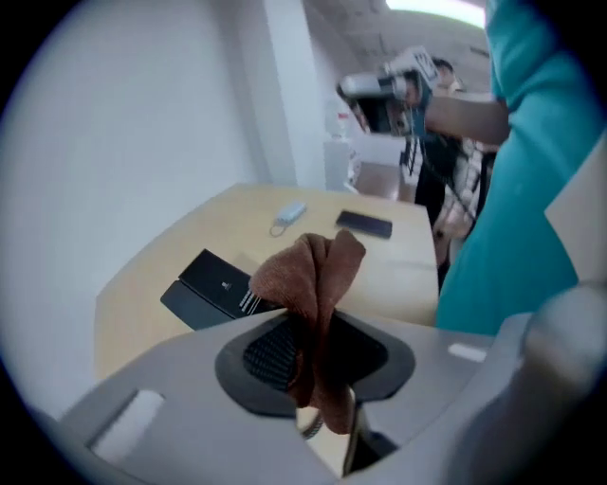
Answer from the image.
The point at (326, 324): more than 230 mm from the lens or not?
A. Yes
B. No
B.
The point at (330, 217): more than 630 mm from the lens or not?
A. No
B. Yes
A.
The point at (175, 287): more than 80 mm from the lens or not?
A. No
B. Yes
B.
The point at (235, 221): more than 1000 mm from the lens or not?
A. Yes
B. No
B.
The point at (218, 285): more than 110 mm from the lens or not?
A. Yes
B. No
A.
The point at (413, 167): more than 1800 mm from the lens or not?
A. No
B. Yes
B.
